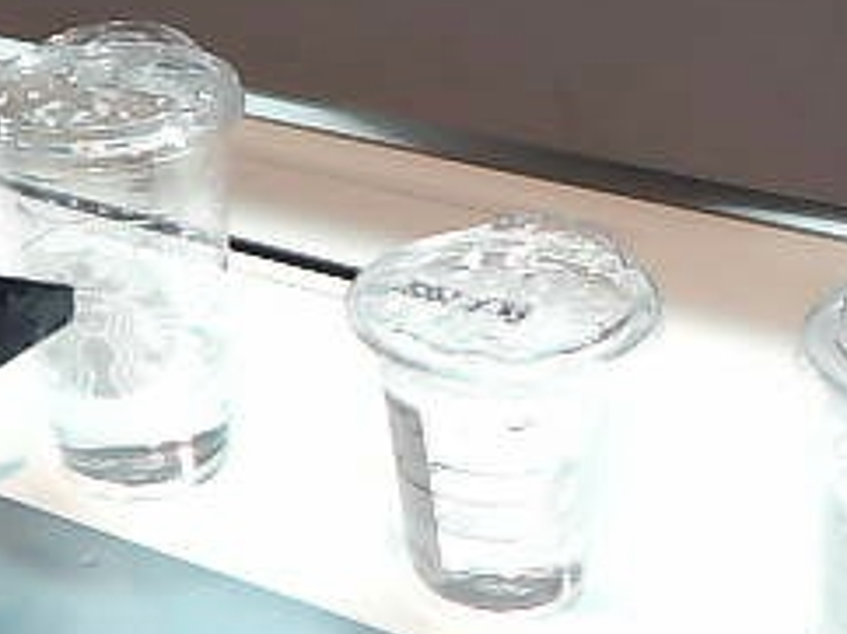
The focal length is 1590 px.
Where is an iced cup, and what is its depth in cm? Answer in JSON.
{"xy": [103, 131], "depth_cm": 50.2}
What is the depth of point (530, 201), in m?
0.791
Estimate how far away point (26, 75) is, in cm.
53.5
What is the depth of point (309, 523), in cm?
56.8
